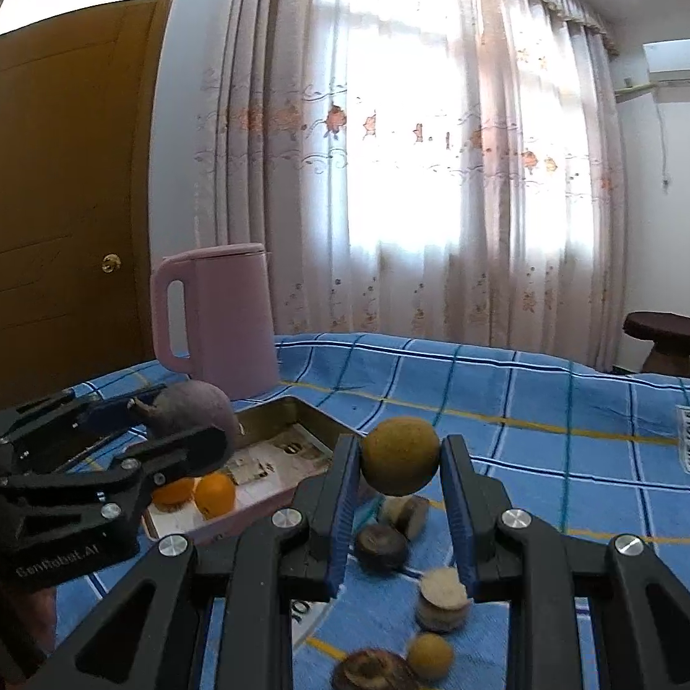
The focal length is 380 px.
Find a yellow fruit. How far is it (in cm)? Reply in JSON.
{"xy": [400, 453], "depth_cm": 11.5}
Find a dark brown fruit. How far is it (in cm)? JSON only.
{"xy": [380, 548], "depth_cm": 22.8}
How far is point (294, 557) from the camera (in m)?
0.068
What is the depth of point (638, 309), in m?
2.174
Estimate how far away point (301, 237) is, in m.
1.108
